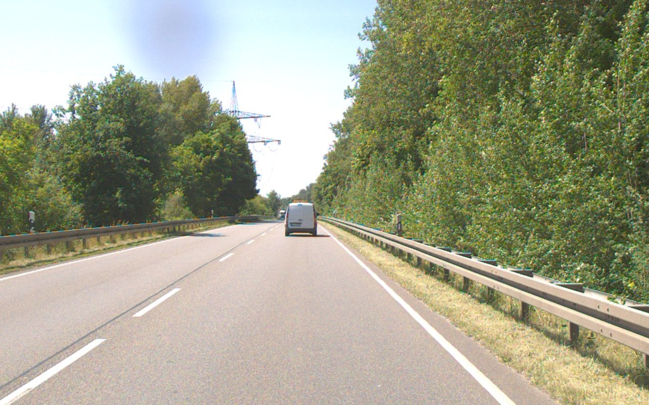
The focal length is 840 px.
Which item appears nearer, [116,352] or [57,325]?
[116,352]

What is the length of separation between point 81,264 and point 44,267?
1.33 meters

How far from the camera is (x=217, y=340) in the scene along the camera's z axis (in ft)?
31.8

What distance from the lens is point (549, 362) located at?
25.9 feet

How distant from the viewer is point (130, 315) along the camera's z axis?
39.1 ft

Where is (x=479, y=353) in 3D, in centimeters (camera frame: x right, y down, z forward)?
(162, 151, 878)

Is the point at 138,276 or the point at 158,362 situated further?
the point at 138,276

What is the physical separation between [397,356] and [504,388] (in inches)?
64.6

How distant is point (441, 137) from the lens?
1258 inches

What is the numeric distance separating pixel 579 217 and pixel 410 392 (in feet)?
24.3

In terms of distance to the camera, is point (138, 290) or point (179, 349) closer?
point (179, 349)

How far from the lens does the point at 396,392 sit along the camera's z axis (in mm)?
6931

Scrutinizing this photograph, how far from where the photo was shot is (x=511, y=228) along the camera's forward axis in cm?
1699

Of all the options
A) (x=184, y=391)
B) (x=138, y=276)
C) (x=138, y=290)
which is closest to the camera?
(x=184, y=391)

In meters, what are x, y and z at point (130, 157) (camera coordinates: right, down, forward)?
(-10.27, -2.28, 44.32)

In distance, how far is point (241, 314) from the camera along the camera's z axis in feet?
39.3

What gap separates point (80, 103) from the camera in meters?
46.1

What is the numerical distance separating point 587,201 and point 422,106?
1082 inches

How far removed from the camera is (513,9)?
22.0 m

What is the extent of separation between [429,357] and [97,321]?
476cm

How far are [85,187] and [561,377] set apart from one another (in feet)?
138

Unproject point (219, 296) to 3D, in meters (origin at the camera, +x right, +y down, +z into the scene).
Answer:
(-1.78, 1.53, 14.30)

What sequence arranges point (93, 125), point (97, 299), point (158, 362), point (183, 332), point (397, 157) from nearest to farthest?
point (158, 362)
point (183, 332)
point (97, 299)
point (93, 125)
point (397, 157)
